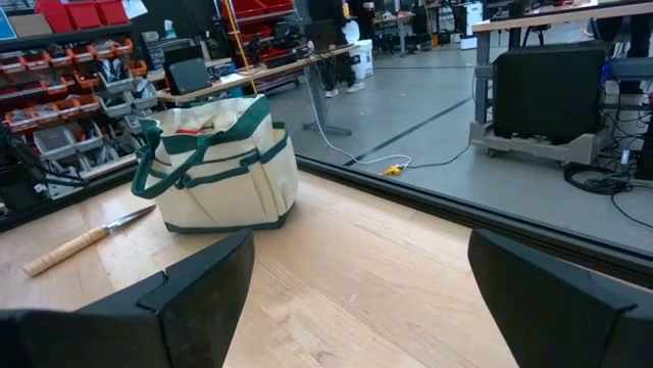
viewer distance to the trowel at (x=87, y=240)	45 centimeters.
depth at the spot at pixel (x=223, y=217)	40 centimeters.
the spot at pixel (x=184, y=163)-the spot at pixel (x=110, y=104) closer to camera	The spot at pixel (x=184, y=163).
the spot at pixel (x=267, y=195) depth estimate	37 centimeters.
sensor-to-spot at pixel (x=459, y=255) distance	32 centimeters.
depth at the spot at pixel (x=490, y=145)	226 centimeters.
the spot at pixel (x=557, y=46) depth	185 centimeters.
the trowel at (x=87, y=240) to the spot at pixel (x=459, y=255) dist	48 centimeters.
